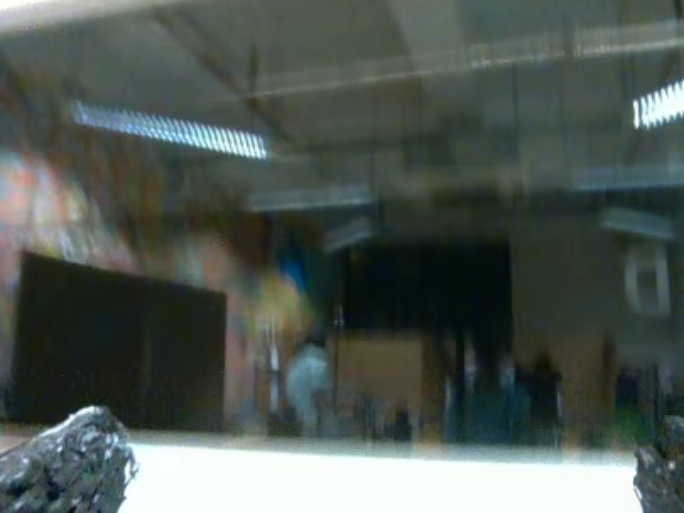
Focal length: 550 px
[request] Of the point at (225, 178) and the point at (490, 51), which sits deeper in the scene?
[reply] the point at (225, 178)
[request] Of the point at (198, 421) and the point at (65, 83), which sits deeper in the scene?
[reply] the point at (65, 83)
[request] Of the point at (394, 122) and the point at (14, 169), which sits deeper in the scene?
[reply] the point at (14, 169)
